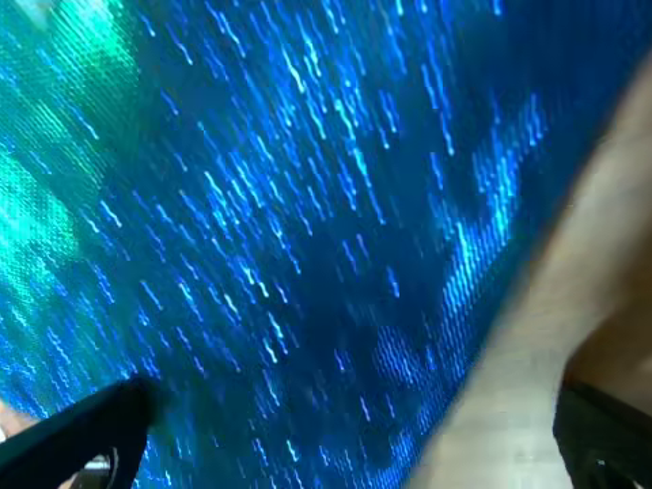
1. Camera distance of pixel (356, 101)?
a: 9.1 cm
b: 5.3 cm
a
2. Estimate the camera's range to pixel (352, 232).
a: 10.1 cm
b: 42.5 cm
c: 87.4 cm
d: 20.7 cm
a
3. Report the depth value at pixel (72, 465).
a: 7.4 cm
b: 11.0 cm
a
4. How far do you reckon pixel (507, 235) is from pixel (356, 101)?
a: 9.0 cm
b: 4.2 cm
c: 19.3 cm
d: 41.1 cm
b
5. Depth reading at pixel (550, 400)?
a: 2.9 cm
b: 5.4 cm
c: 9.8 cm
c
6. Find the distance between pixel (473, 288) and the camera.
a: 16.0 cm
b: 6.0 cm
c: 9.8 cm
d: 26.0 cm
c
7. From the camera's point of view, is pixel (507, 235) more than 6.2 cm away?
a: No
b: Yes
b
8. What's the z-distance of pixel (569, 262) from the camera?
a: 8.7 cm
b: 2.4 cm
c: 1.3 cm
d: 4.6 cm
a
